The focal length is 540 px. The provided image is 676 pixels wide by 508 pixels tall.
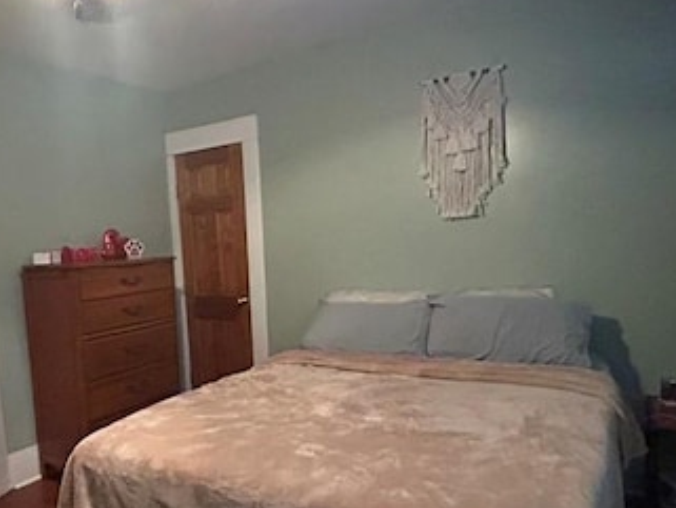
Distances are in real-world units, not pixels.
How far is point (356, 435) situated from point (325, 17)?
2.16m

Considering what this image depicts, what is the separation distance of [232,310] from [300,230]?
28.0 inches

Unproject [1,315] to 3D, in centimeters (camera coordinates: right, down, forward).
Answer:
(-182, 32, 259)

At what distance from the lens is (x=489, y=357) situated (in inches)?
100.0

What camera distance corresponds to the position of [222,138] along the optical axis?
11.7 ft

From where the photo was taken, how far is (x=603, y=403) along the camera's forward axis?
1.99 m

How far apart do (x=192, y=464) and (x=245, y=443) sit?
183mm

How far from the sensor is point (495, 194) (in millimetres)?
2996

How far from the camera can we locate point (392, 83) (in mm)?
3177

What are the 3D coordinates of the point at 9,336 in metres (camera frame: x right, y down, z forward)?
(-1.81, 0.44, 2.63)

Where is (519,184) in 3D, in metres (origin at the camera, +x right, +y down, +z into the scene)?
(0.81, -0.31, 2.96)

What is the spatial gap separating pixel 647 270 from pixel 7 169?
10.2 feet

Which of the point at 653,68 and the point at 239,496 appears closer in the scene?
the point at 239,496

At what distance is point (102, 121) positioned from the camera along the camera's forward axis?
10.8 feet

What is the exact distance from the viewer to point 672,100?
2724mm

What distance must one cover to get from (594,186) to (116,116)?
2680 millimetres

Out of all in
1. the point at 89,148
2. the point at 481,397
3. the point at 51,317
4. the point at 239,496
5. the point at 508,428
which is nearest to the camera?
the point at 239,496

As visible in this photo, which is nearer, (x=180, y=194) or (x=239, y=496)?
(x=239, y=496)

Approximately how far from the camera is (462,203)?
9.94 feet

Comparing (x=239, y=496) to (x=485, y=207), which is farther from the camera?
(x=485, y=207)

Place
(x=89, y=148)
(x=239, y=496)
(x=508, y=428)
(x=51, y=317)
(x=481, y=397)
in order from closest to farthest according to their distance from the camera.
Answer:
(x=239, y=496) → (x=508, y=428) → (x=481, y=397) → (x=51, y=317) → (x=89, y=148)

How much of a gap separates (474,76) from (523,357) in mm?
1403

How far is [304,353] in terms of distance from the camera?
268 centimetres
